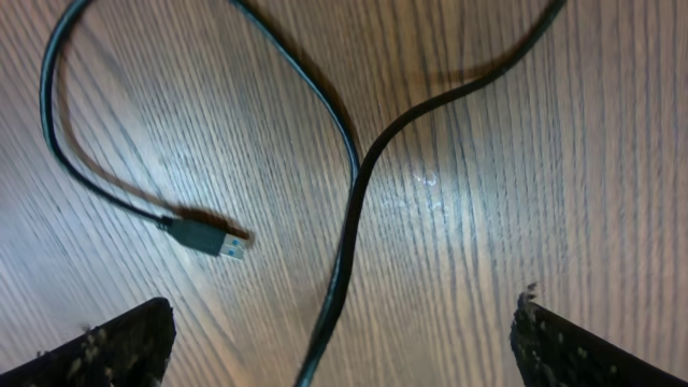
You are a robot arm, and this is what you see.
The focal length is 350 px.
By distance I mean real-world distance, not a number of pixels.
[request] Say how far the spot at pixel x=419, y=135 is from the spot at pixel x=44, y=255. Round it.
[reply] Roughly 9 in.
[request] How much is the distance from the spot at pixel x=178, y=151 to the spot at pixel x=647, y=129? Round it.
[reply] Somewhere around 9 in.
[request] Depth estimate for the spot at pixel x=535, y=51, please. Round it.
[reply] Approximately 6 in.
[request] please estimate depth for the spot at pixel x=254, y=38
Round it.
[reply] It's roughly 6 in from the lens.
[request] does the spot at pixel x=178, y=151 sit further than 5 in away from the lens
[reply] Yes
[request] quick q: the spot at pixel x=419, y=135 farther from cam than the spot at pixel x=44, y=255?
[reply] No
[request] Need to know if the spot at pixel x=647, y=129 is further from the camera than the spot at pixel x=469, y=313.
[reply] No
